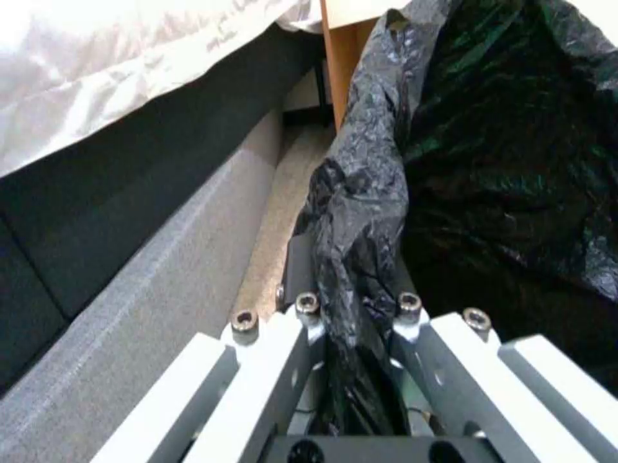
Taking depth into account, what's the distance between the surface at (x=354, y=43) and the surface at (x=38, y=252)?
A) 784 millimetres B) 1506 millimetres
A)
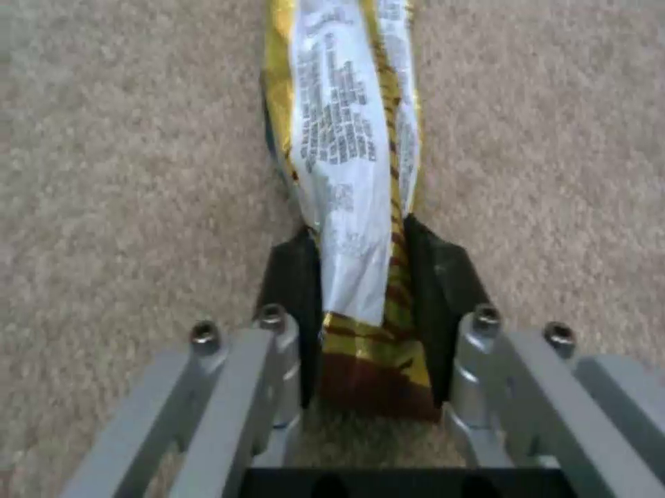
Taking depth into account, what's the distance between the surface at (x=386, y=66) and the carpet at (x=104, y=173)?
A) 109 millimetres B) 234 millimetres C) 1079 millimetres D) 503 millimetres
A)
